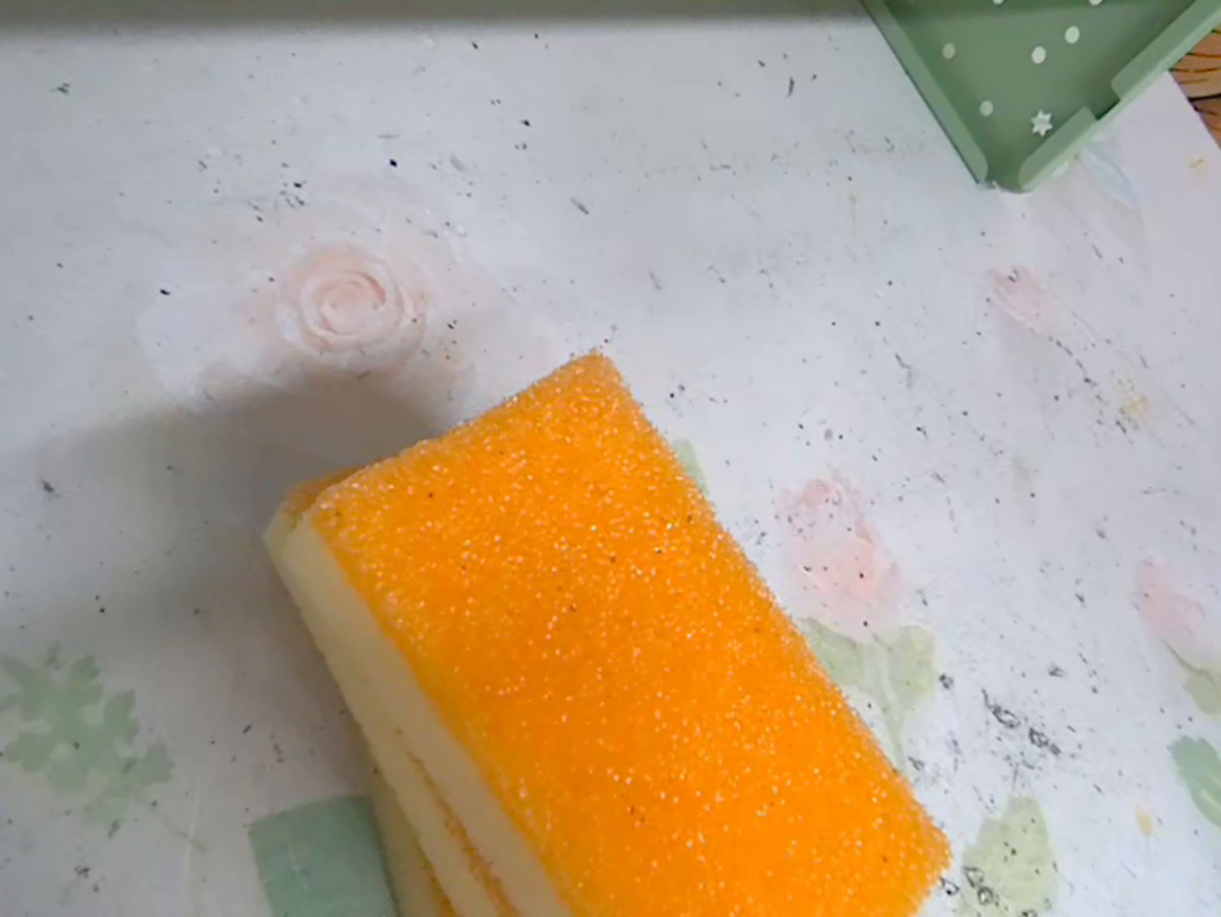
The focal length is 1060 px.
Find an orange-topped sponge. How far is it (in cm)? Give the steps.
Location: (694, 820)
Edge pixels: (484, 858), (801, 637)
Size in the image = sqrt((801 - 484)^2 + (858 - 637)^2) = 386 px
True size: about 7.0 cm
Depth = focal length * true size / size in the image = 1060 * 7.0 / 386 = 19.2 cm
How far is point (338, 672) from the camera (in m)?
0.20
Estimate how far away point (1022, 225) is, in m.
0.46
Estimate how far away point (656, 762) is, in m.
0.18
